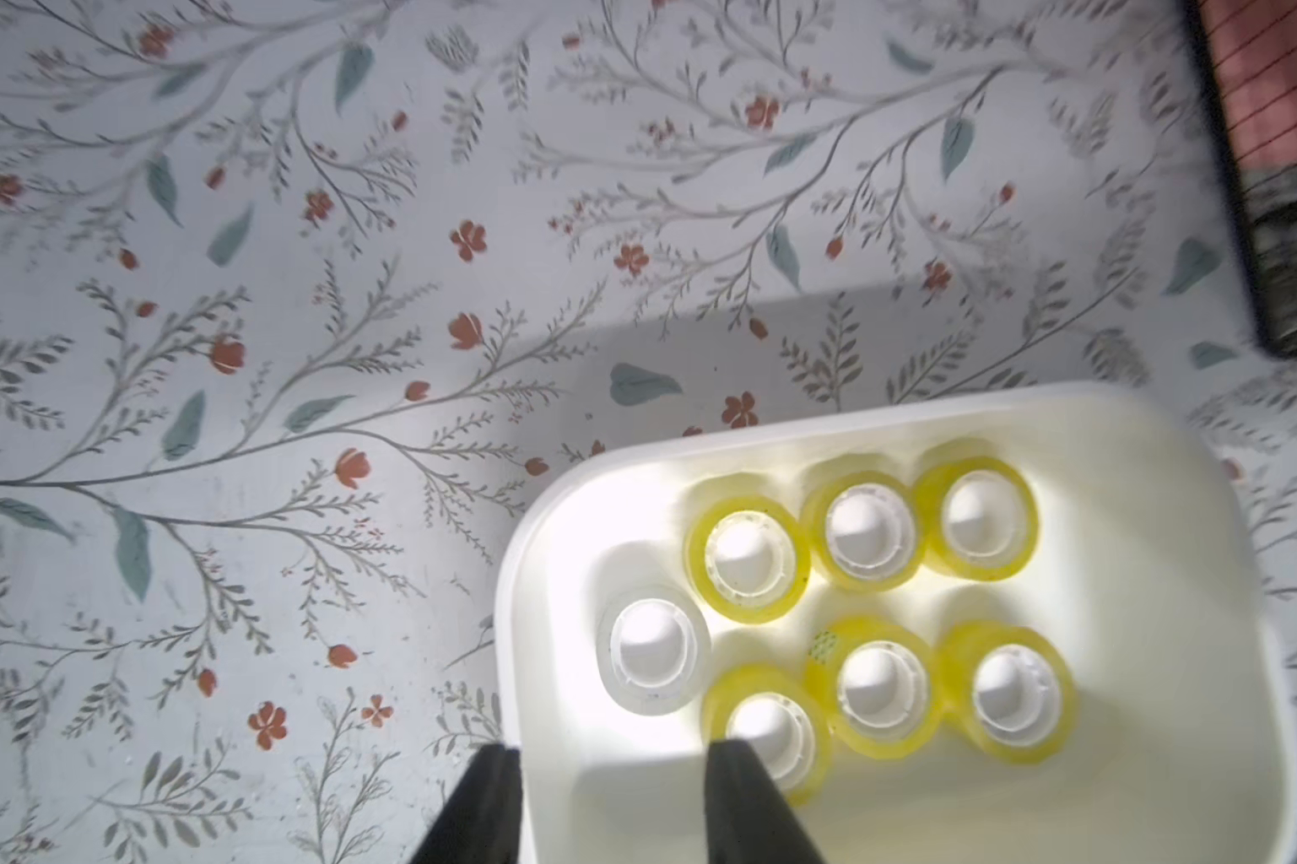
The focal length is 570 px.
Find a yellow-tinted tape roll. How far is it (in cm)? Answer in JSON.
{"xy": [851, 634], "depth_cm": 23.0}
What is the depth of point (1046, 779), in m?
0.228
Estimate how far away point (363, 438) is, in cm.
25.1
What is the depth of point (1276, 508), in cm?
25.0
